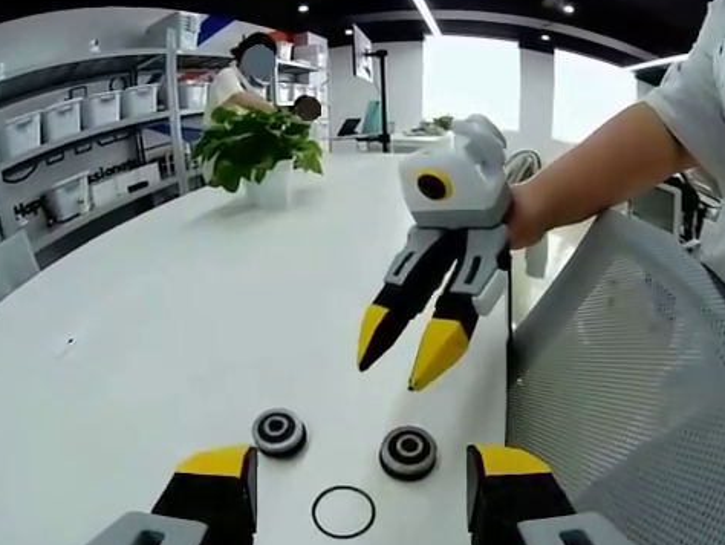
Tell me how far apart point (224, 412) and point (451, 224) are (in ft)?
0.847

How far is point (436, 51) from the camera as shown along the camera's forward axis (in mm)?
4524

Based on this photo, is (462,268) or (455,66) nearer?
(462,268)

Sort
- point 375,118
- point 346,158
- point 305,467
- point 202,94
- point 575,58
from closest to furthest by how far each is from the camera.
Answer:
1. point 305,467
2. point 346,158
3. point 375,118
4. point 202,94
5. point 575,58

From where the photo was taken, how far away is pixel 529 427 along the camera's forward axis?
25.0 cm

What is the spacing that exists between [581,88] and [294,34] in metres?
4.560

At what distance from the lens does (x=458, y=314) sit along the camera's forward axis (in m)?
0.193

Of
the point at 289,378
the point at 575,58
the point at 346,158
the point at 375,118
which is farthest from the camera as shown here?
the point at 575,58

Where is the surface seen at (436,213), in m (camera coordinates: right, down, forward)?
(0.057, -0.046, 0.242)

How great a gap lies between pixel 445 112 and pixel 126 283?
5.460 m

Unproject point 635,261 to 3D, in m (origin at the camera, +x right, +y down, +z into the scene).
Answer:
(0.234, -0.016, 0.206)

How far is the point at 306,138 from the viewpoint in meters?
0.827

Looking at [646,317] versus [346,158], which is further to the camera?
[346,158]

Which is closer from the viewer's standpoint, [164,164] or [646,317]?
[646,317]

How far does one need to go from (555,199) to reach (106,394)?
518 millimetres

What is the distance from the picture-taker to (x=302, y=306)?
41.7 cm

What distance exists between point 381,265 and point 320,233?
195 millimetres

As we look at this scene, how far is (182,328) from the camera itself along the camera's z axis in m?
0.378

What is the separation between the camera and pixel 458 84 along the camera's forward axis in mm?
4636

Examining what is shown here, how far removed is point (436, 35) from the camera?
439.8 cm

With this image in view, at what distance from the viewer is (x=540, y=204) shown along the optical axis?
0.845 feet

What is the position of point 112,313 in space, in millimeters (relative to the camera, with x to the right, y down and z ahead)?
(-414, 56, 415)

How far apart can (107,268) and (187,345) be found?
457mm
